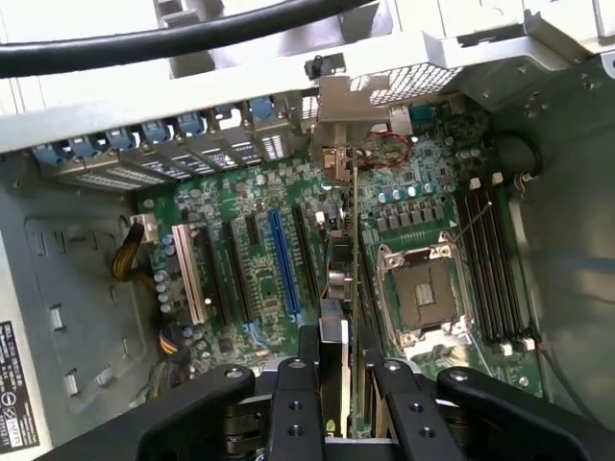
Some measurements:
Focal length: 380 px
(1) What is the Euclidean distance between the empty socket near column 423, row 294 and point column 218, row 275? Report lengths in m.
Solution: About 0.180 m, straight-line.
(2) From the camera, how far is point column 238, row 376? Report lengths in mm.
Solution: 102 mm.
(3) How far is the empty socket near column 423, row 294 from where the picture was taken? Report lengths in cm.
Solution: Depth: 33.4 cm.
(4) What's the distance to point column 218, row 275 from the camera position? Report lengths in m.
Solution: Maybe 0.326 m.
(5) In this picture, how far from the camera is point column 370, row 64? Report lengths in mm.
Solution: Depth: 181 mm.
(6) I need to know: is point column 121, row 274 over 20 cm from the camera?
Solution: yes
